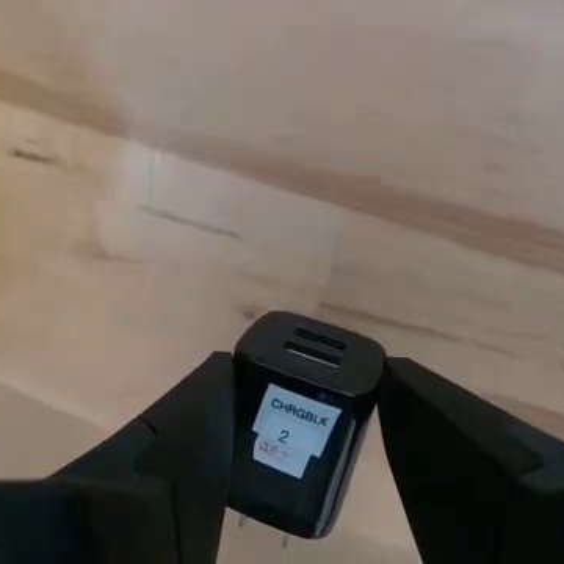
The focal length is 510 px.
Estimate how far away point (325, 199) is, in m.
0.126
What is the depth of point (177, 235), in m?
0.139
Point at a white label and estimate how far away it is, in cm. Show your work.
Location: (295, 420)
Edge pixels: (257, 417), (324, 446)
Span in pixels = sqrt((324 - 257)^2 + (446 - 417)^2) = 73 px
Physical span: about 1.4 cm
Depth = focal length * physical span / span in pixels = 510 * 1.4 / 73 = 9.8 cm
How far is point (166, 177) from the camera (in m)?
0.135
